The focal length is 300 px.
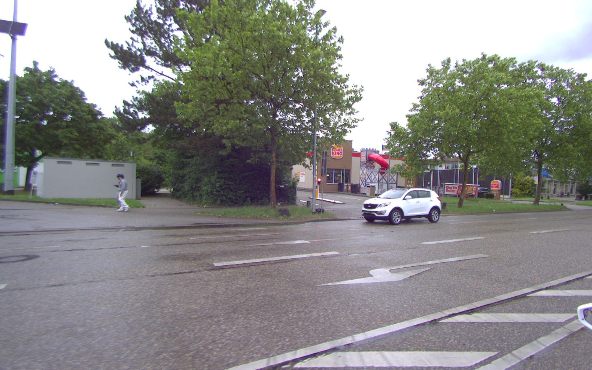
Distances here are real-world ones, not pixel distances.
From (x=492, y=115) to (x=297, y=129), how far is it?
12098 millimetres

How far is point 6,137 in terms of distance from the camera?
20.2 meters

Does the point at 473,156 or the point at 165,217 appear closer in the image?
the point at 165,217

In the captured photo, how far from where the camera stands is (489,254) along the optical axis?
6.92 metres

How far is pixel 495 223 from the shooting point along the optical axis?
13.0 m

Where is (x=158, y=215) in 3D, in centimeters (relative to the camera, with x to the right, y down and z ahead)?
(-622, 120, 1348)

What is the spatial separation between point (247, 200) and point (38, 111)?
17.5 m

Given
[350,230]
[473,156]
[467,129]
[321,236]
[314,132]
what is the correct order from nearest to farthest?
[321,236] → [350,230] → [314,132] → [467,129] → [473,156]

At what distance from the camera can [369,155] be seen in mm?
34292

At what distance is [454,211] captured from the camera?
20.4 meters

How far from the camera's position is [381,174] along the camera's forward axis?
32.7m

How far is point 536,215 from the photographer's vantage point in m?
17.9

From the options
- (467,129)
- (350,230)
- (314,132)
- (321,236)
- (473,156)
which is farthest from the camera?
(473,156)

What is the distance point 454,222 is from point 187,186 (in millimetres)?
18417

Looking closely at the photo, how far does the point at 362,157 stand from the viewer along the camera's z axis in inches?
1388

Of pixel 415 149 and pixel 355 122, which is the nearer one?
pixel 355 122

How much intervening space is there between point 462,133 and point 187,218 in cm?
1726

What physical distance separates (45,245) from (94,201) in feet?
35.6

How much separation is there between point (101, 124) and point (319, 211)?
2341 centimetres

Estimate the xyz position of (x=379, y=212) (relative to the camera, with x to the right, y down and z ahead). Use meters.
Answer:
(3.83, 1.13, 14.38)

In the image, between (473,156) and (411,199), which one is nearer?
(411,199)

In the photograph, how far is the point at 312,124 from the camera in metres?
16.2

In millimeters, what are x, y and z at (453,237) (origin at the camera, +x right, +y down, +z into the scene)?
(4640, 1454, 9095)
